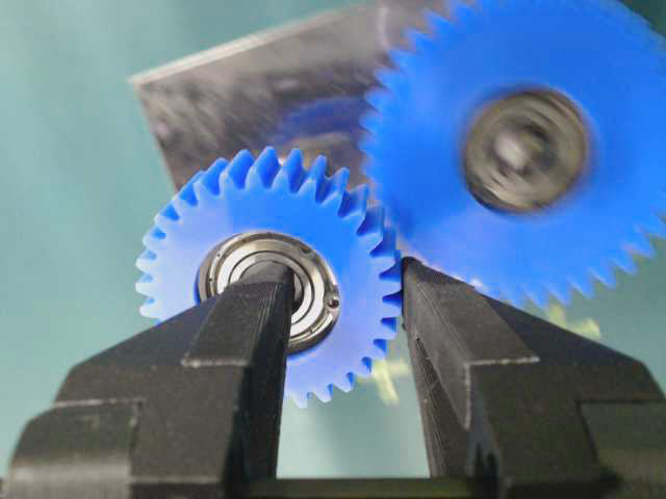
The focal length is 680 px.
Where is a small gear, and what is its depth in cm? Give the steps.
Location: (264, 207)
Endpoints: (172, 200), (394, 329)
Span in the image = sqrt((394 - 172)**2 + (329 - 200)**2) = 257 px
Actual span ~ 6.3 cm
Depth = focal length * actual span / span in the image = 680 * 6.3 / 257 = 16.7 cm
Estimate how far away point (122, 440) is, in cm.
7.8
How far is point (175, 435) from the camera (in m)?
0.079
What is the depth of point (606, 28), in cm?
16.2
